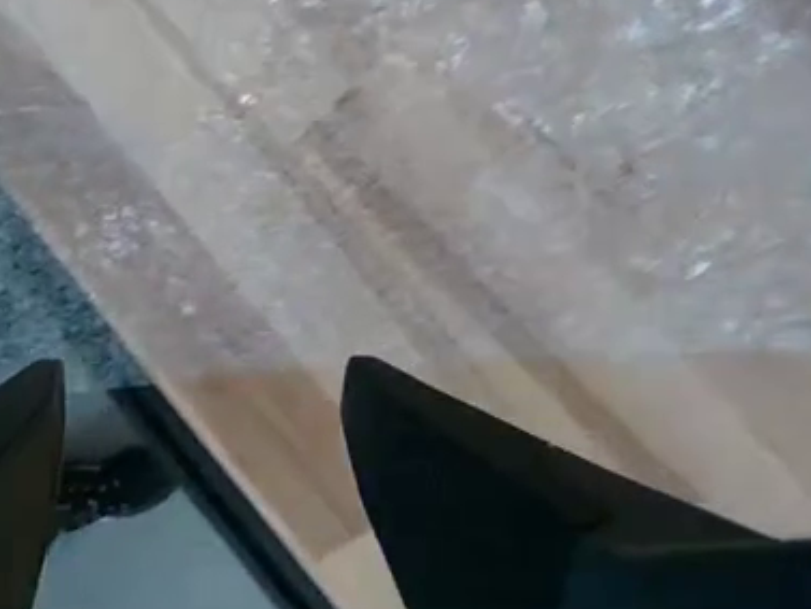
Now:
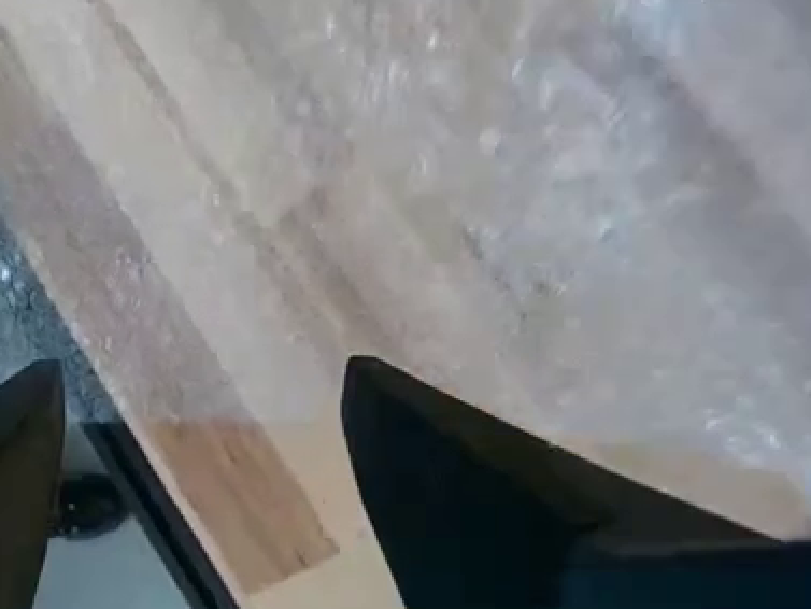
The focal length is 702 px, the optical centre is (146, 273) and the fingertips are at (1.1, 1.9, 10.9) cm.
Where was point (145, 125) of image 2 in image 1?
[133, 45]
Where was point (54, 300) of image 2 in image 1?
[47, 254]
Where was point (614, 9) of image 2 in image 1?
out of view
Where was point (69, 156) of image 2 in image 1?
[51, 91]
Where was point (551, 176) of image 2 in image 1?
[615, 46]
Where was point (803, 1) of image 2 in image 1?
out of view
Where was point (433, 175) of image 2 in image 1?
[471, 63]
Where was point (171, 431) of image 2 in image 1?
[205, 387]
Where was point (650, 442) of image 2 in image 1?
[765, 344]
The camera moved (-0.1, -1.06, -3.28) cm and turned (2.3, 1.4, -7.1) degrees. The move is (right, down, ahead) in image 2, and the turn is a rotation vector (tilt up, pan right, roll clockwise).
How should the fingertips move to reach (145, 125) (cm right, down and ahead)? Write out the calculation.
Match in image 1: (133, 45)
Lens distortion: small
Corrected for the turn = (133, 45) rotated by (-2.3, -1.4, 7.1) degrees = (142, 75)
Shift in y = 75 - 125 = -50 px
Pixels from centre = 75 - 273 = -198 px
Depth = (focal length * move down - pixels from centre * move ahead) / shift = (702 * (-1.06) - (-198) * (-3.28)) / (-50) = (-744.12 - 649.44) / (-50) = -1393.56 / (-50) = 27.9 cm
Right of the camera = (x - centre x) * depth / focal length = (145 - 146) * 27.9 / 702 = 0.0 cm
Down from the camera = (y - centre y) * depth / focal length = (125 - 273) * 27.9 / 702 = -5.9 cm
Offset = (right, down, depth) - fingertips = (0.0, -5.9, 27.9) - (1.1, 1.9, 10.9) = (-1.1, -7.8, 17.0) cm
Is that point where the fingertips would close? no
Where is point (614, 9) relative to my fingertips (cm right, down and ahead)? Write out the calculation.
Match in image 1: out of view, so can't triangulate
Depth: about 21.5 cm
Right of the camera: about 14.5 cm
Down from the camera: about -8.2 cm
Offset = (right, down, depth) - fingertips = (14.5, -8.2, 21.5) - (1.1, 1.9, 10.9) = (13.4, -10.1, 10.6) cm
Is that point where the fingertips would close? no
